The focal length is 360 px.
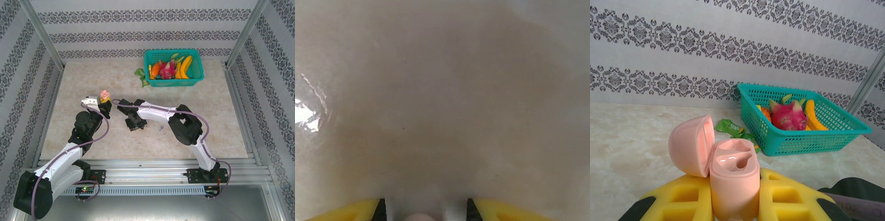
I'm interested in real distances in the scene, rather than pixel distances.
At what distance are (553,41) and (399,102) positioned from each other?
3.7 centimetres

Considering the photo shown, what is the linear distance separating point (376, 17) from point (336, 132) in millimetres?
30

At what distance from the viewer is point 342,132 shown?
0.09 m

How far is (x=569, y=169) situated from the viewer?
9.0cm

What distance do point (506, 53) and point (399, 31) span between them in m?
0.02

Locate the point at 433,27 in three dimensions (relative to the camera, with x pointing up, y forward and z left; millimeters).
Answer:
(18, 76, 2)

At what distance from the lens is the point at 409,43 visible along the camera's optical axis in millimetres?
77

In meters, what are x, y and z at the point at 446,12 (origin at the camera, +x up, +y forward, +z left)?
(0.021, 0.075, -0.001)

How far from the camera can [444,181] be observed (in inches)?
3.59

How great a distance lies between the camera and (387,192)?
9.2 cm

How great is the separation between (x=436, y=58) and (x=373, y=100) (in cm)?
1.8

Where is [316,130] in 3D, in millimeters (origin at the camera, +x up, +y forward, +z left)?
(-5, 85, 31)

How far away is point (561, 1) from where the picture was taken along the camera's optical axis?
0.243 feet

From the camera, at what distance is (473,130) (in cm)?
8.6

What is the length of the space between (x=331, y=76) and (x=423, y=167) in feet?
0.10

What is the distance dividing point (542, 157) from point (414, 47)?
0.135ft

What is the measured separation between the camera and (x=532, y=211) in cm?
9.5

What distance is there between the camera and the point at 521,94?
82 mm
